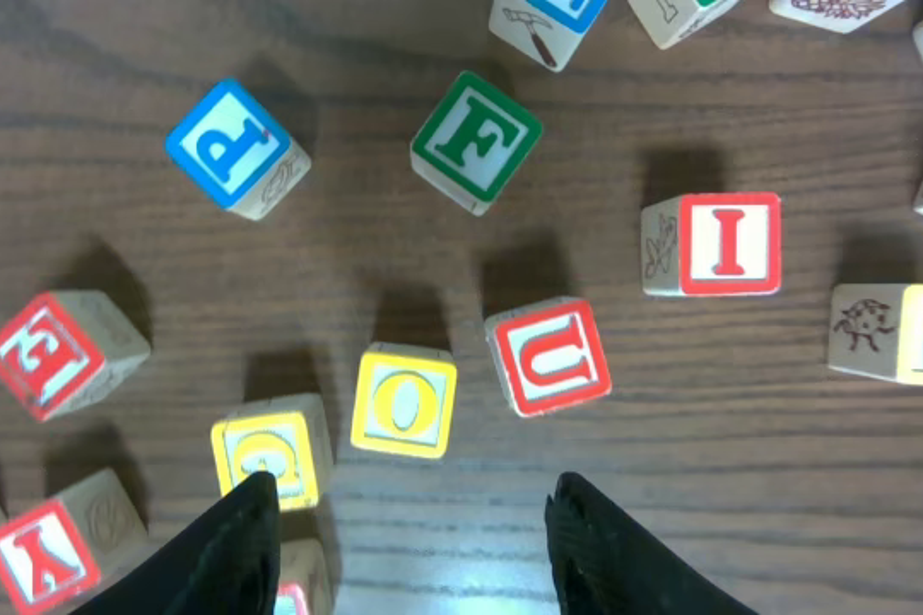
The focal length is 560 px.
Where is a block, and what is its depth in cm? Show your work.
Position in the image: (479, 135)
Edge pixels: (433, 114), (513, 172)
Apparent span = √((513 − 433)² + (172 − 114)²) = 99 px
True span ≈ 3.0 cm
Depth = focal length × true span / apparent span = 560 × 3.0 / 99 = 17.0 cm
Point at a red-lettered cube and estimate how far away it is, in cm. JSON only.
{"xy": [69, 349], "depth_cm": 17.1}
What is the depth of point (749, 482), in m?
0.197
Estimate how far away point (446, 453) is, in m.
0.200
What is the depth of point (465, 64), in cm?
19.4
